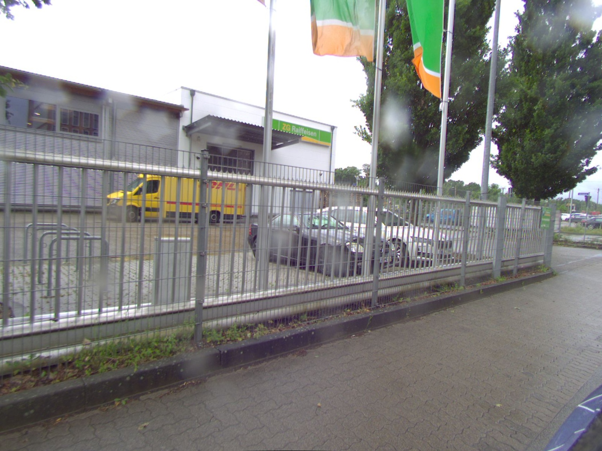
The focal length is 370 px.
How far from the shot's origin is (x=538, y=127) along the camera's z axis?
64.5 ft

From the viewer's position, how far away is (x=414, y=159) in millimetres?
12577

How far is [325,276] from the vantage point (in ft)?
24.7

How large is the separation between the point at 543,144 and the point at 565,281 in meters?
15.3

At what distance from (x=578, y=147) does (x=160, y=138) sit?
23.1 metres

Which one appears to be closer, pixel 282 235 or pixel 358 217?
pixel 282 235

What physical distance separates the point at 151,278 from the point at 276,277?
88.7 inches

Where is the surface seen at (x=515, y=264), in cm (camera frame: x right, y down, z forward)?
(459, 80, 816)

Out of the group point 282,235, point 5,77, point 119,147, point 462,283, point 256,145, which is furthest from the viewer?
point 256,145

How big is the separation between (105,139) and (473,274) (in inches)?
829

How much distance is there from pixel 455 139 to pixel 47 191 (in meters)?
10.2

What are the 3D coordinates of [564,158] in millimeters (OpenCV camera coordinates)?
(13095, -3220, 18974)

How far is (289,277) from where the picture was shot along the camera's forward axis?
23.3ft

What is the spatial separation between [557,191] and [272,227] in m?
21.8

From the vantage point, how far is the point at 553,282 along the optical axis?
27.1 ft

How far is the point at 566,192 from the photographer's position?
20970 mm

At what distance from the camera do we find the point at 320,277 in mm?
7014

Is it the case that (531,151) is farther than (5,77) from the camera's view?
Yes

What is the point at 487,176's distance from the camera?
27.1 ft

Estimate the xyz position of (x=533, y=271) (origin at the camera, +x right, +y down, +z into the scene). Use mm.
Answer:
(5604, 1070, 9212)

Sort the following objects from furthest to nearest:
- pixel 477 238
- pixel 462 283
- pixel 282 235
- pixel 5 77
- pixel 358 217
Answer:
pixel 477 238, pixel 462 283, pixel 358 217, pixel 282 235, pixel 5 77

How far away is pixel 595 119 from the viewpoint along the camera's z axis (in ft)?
63.6
